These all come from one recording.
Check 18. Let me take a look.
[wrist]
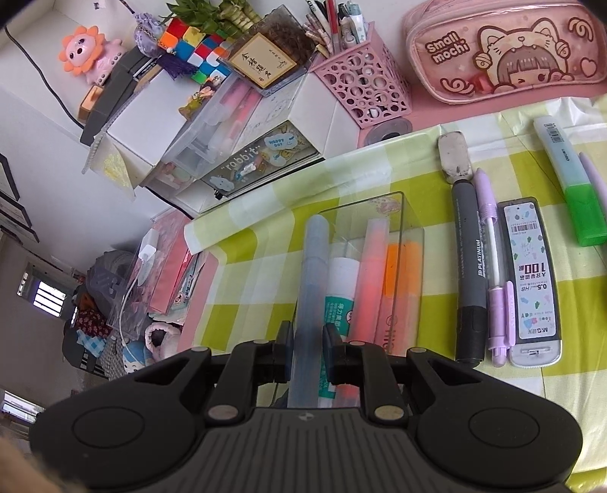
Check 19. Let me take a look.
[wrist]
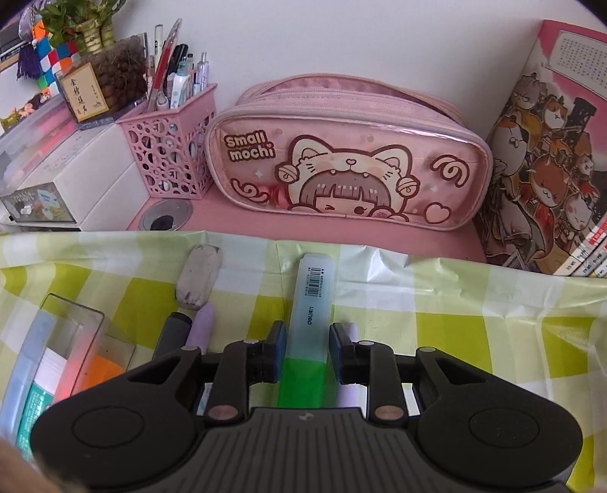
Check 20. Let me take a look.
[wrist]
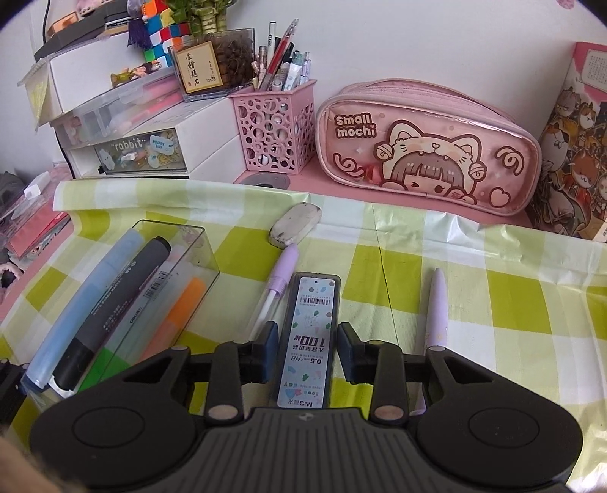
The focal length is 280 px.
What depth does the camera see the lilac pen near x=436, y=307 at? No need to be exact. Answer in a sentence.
Measured from the camera, the lilac pen near x=436, y=307 is 6 inches away.
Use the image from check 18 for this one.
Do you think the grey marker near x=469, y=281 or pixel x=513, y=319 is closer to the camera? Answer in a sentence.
Of pixel x=513, y=319 and the grey marker near x=469, y=281, the one nearer the lens is pixel x=513, y=319.
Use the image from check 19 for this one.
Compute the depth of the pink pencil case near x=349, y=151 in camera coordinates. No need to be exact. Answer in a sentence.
The distance between the lens and the pink pencil case near x=349, y=151 is 7 inches.
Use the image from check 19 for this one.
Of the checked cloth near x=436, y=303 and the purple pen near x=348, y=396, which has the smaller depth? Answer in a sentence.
Of the purple pen near x=348, y=396 and the checked cloth near x=436, y=303, the one nearer the lens is the purple pen.
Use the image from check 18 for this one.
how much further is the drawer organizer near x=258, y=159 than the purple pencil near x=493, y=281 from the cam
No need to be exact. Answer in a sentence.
Along the optical axis, the drawer organizer near x=258, y=159 is offset behind the purple pencil near x=493, y=281 by 5 inches.
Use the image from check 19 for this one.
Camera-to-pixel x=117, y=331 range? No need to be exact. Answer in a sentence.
Seen from the camera, pixel x=117, y=331 lies at a depth of 7 inches.
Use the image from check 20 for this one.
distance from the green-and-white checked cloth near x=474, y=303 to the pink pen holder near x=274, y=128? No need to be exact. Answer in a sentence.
The Euclidean distance from the green-and-white checked cloth near x=474, y=303 to the pink pen holder near x=274, y=128 measures 10 inches.
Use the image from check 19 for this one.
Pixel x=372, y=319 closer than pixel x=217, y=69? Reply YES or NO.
YES
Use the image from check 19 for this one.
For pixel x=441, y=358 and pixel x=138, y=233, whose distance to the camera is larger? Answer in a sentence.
Measured from the camera, the farther of pixel x=441, y=358 and pixel x=138, y=233 is pixel x=138, y=233.
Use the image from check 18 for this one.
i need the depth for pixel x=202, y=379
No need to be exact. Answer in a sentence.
Relative to the camera, pixel x=202, y=379 sits at a depth of 3 inches.
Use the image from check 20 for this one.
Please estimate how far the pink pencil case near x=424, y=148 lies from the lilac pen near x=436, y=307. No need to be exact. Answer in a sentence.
distance from the pink pencil case near x=424, y=148 to the lilac pen near x=436, y=307 is roughly 6 inches
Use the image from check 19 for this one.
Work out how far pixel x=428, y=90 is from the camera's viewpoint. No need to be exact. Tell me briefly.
The distance from the camera to pixel x=428, y=90 is 8 inches.
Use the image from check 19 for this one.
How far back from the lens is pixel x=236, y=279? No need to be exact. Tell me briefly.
Along the camera's viewing axis, pixel x=236, y=279 is 8 inches out.
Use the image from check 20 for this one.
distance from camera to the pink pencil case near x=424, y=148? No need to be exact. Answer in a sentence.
The pink pencil case near x=424, y=148 lies at roughly 9 inches from the camera.
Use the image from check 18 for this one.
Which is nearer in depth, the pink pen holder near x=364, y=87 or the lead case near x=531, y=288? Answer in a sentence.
Of the pink pen holder near x=364, y=87 and the lead case near x=531, y=288, the shallower in depth is the lead case.
